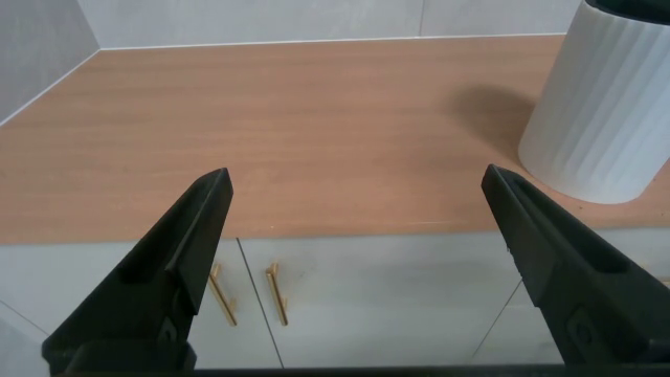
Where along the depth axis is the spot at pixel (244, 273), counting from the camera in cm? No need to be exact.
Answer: 48 cm.
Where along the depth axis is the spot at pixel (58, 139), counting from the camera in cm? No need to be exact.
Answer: 56 cm.
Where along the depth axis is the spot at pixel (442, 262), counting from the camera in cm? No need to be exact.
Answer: 48 cm.
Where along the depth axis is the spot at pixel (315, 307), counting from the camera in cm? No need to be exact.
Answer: 57 cm.
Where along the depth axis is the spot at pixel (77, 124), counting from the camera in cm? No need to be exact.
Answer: 59 cm.
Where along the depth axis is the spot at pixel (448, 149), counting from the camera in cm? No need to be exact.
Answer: 51 cm.
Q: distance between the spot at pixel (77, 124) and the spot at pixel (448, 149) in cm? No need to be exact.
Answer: 63 cm.
